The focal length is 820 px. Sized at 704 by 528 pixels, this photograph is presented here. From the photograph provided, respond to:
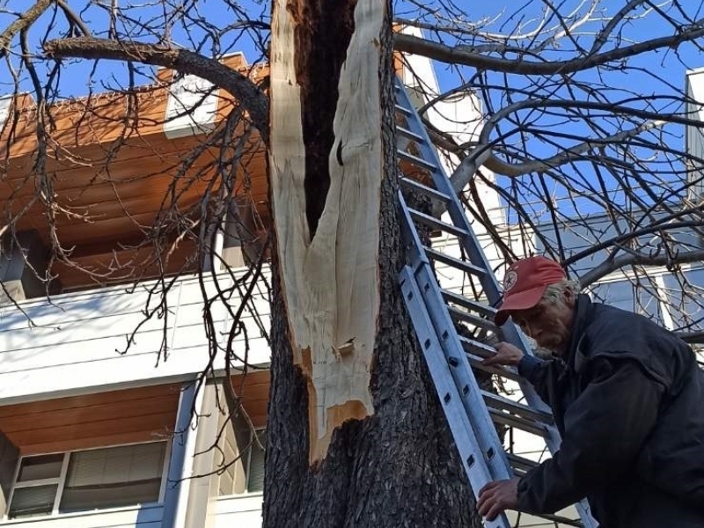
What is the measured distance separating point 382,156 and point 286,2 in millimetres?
843

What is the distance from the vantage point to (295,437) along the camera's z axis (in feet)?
8.54

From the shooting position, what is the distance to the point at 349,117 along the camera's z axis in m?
2.95

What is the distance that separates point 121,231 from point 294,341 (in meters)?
8.33

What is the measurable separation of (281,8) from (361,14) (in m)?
0.32

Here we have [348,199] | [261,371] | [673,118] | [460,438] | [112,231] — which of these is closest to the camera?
[460,438]

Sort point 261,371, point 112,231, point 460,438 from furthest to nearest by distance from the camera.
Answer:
point 112,231 > point 261,371 > point 460,438

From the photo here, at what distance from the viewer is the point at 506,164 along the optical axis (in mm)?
5059

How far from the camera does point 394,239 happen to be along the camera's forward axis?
112 inches

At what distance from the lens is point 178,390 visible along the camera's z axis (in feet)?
25.5

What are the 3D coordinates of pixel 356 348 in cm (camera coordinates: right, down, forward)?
(2, 26, 255)

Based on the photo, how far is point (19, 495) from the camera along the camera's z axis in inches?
332

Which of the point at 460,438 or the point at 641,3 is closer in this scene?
the point at 460,438

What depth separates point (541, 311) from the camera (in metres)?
2.25

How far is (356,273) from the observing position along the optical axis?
2.65 metres

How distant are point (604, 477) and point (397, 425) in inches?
28.5

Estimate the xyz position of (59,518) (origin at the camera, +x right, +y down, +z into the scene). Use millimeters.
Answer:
(-2724, 2372, 7633)

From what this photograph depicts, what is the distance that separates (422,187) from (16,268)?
7.49 metres

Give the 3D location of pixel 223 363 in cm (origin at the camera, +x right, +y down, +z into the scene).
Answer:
(-120, 93, 761)

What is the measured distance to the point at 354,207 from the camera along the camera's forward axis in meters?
2.76

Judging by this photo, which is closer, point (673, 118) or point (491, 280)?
point (491, 280)

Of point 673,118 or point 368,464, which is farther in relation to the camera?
point 673,118

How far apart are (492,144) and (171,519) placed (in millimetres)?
4163
